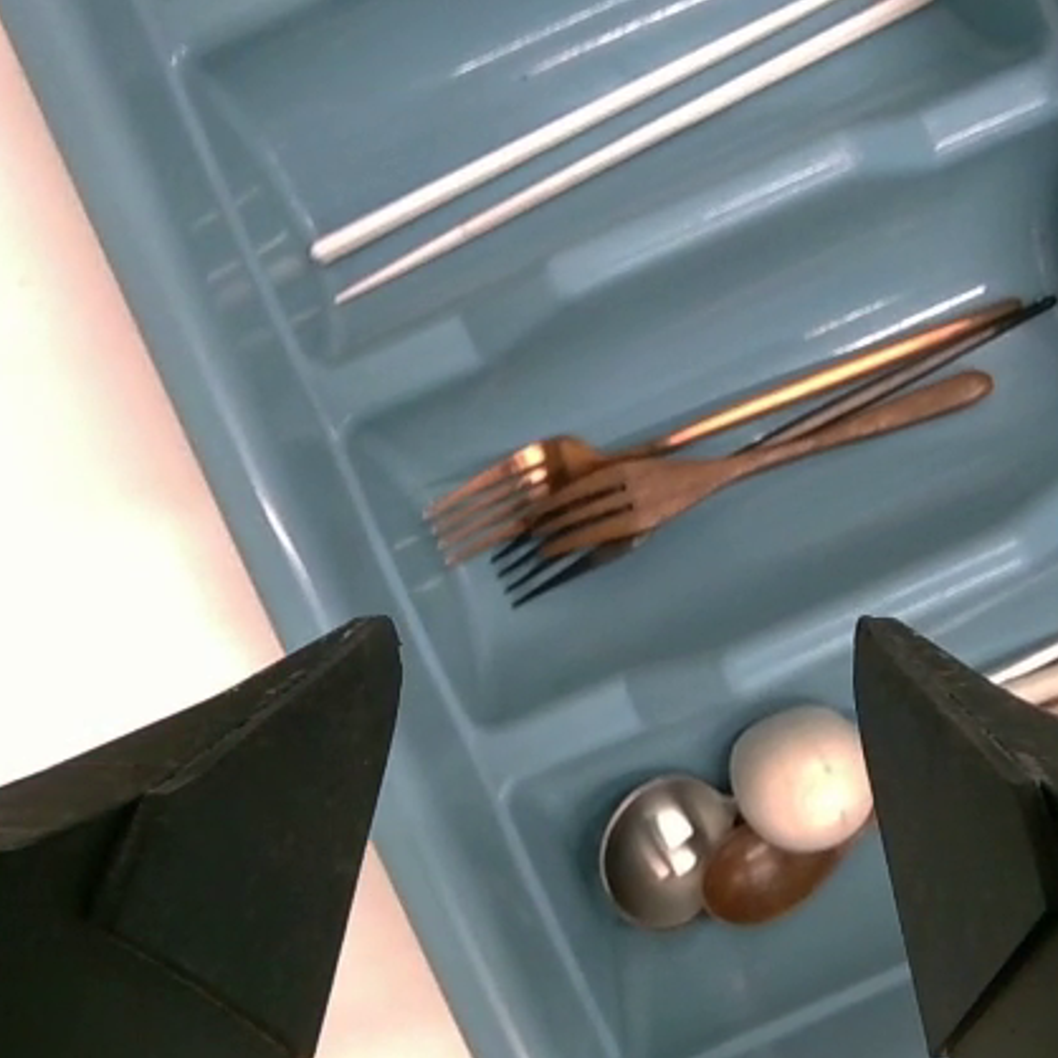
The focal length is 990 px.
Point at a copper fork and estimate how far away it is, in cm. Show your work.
Position in the image: (631, 497)
Opposite edges: (526, 530), (992, 391)
Size in pixels = sqrt((992 - 526)^2 + (530 - 391)^2) = 486 px
Real size ≈ 16.5 cm
Distance = focal length * real size / size in pixels = 990 * 16.5 / 486 = 33.6 cm
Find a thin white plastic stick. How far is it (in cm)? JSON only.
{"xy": [861, 24], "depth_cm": 34.0}
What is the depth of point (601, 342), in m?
0.322
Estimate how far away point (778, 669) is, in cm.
27.8
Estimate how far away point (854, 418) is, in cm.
33.9
